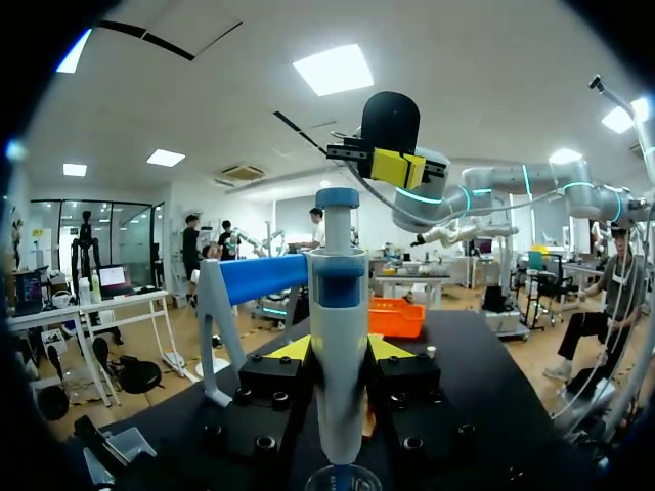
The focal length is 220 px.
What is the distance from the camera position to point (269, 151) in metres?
3.176

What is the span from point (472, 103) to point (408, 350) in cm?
266.1

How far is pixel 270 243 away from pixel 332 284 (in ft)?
11.144

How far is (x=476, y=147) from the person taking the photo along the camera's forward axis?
2.759m

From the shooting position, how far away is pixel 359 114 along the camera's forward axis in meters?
2.232

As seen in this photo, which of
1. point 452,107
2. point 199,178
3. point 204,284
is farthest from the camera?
point 199,178

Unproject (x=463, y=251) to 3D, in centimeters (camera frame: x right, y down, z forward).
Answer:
(304.5, -12.6, 467.8)

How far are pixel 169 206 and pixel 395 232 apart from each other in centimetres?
538.8

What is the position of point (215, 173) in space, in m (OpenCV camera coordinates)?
(-2.522, -1.710, 3.732)

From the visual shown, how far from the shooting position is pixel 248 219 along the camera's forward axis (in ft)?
18.913

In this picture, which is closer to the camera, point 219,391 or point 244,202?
point 219,391

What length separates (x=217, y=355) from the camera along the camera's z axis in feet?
5.827

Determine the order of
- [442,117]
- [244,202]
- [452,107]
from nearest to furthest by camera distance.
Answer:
[452,107] < [442,117] < [244,202]

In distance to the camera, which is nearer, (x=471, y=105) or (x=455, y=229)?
(x=471, y=105)

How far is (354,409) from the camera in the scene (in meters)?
0.098

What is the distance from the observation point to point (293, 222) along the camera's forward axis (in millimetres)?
5988

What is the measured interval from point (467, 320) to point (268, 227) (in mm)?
3131

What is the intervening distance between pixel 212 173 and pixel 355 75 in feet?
11.631

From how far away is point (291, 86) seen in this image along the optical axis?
5.362ft

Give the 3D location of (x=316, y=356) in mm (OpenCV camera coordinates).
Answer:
(-11, 50, 101)

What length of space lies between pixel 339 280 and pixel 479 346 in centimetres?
61.2

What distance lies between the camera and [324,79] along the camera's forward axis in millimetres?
1489

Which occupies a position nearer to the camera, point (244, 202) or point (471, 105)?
point (471, 105)
